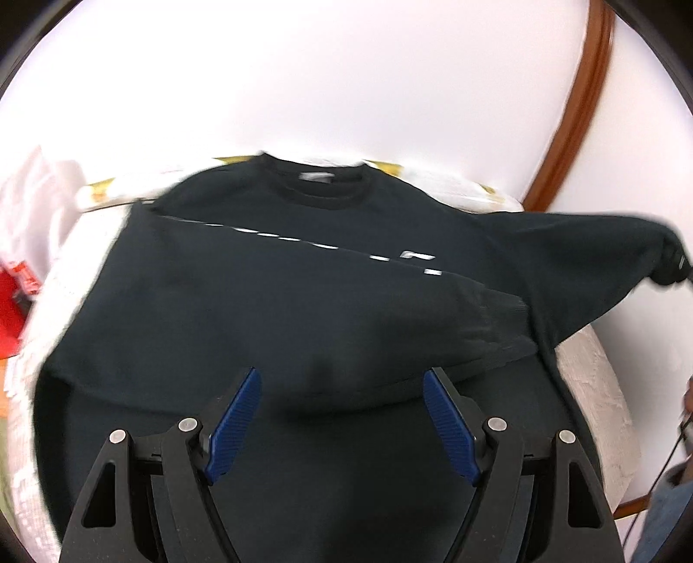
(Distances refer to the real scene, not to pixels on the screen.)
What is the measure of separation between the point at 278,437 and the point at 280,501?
0.04 meters

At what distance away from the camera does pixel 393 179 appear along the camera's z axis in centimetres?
37.7

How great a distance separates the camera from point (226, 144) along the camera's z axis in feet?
1.17

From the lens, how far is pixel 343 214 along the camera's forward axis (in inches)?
12.69

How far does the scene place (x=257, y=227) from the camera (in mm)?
279

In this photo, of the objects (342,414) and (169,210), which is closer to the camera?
(342,414)

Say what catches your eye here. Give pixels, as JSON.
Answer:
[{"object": "black sweatshirt", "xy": [267, 276]}, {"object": "white-covered desk", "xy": [594, 390]}]

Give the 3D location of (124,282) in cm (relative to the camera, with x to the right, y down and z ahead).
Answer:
(-21.1, -1.7, 19.5)

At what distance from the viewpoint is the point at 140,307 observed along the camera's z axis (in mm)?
187

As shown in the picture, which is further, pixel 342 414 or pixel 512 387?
pixel 512 387

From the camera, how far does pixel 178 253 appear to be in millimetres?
223

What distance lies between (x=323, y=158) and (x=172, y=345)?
1.191 feet

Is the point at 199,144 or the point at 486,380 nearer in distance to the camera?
the point at 486,380

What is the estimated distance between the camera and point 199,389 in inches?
6.36

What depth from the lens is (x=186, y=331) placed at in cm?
18.4

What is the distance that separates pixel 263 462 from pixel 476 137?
62.8 centimetres

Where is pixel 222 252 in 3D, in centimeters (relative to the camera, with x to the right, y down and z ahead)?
(-11.1, -4.3, 22.8)

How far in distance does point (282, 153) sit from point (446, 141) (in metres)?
0.32
